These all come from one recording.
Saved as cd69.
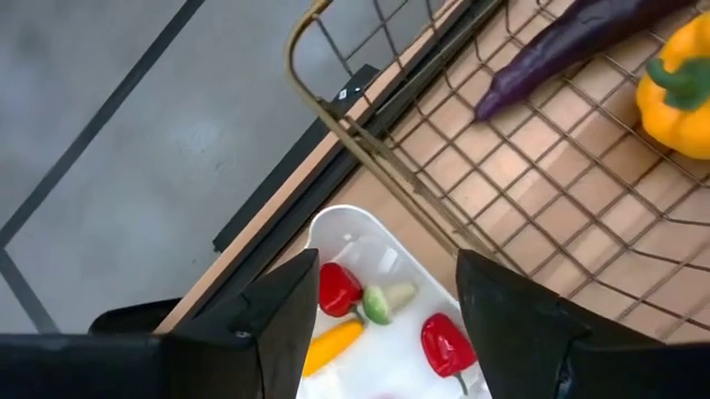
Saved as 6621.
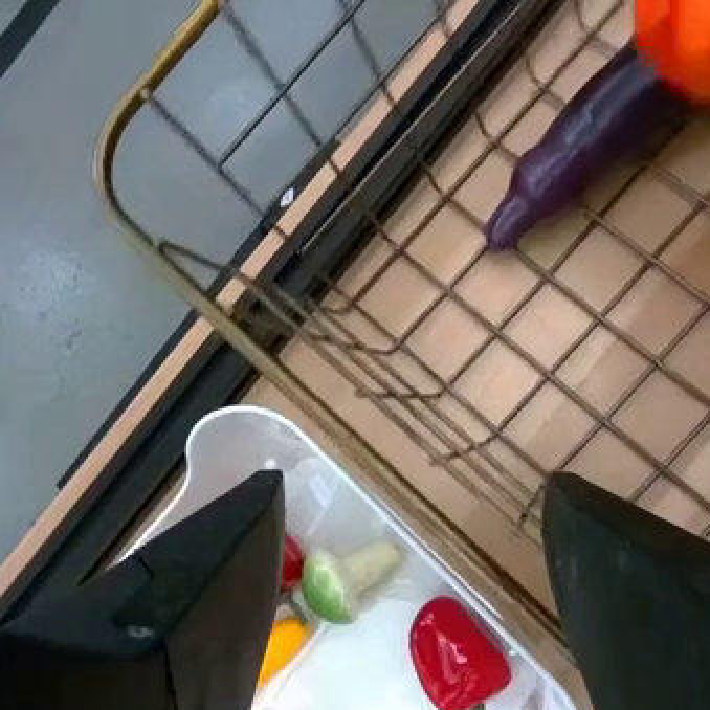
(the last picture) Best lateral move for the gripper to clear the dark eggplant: left.
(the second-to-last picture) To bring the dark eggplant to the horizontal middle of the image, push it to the left.
